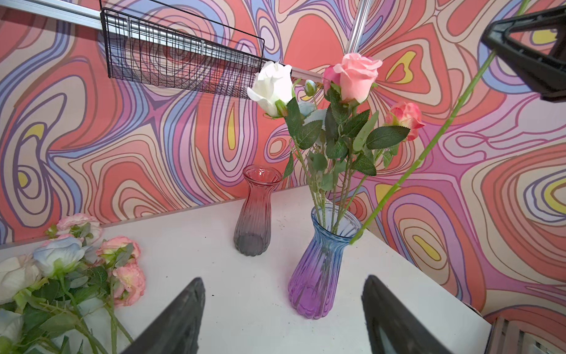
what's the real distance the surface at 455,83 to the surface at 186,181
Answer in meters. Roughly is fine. About 0.86m, straight-line.
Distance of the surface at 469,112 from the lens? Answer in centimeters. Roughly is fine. It's 57cm away.
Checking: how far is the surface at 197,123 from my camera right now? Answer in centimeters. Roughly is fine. Somewhere near 62cm.
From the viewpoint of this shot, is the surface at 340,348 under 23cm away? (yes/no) no
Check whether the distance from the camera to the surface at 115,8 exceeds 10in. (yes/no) yes
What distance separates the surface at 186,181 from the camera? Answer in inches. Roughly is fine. Maybe 27in.
